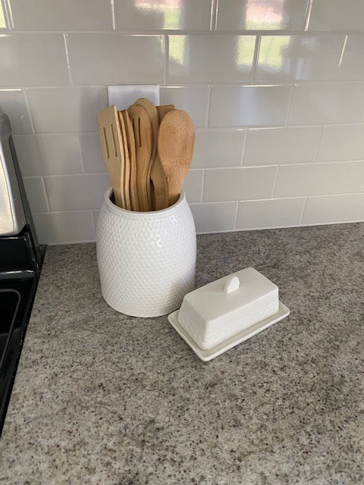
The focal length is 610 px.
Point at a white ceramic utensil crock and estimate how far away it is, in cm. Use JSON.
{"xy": [146, 258], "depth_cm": 96.0}
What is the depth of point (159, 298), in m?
1.013
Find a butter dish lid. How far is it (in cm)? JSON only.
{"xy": [229, 294], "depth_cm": 98.3}
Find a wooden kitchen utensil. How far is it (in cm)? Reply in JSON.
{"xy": [155, 161], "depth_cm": 98.2}
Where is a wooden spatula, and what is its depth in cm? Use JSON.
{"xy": [142, 152], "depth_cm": 96.6}
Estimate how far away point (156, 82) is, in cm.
108.7
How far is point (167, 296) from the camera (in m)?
1.017
